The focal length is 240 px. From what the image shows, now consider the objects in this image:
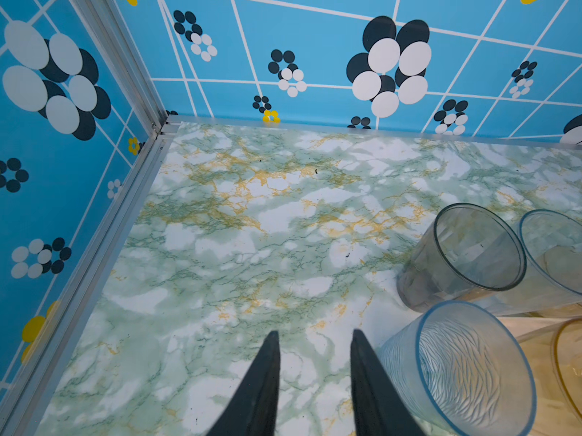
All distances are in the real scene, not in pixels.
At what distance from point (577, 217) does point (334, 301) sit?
1.504 ft

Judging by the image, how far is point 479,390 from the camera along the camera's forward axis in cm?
20.6

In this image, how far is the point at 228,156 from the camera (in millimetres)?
457

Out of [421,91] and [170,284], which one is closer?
[170,284]

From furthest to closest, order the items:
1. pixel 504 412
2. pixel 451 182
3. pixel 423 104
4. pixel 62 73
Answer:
pixel 423 104 → pixel 451 182 → pixel 62 73 → pixel 504 412

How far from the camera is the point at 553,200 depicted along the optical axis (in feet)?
1.314

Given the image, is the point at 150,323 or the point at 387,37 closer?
the point at 150,323

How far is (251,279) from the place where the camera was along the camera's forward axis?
0.346 m

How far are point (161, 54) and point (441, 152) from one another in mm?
551

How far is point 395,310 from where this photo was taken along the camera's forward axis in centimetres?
32.0

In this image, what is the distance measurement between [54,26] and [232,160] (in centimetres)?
27.1

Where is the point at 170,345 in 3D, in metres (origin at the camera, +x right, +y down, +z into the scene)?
(-0.138, 0.138, 0.311)

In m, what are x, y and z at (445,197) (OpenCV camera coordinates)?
(0.274, -0.034, 0.406)

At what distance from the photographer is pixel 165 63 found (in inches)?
17.86

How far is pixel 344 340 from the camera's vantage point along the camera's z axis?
1.004ft

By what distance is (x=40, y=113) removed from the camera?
1.107 feet

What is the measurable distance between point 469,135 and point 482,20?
0.230 metres

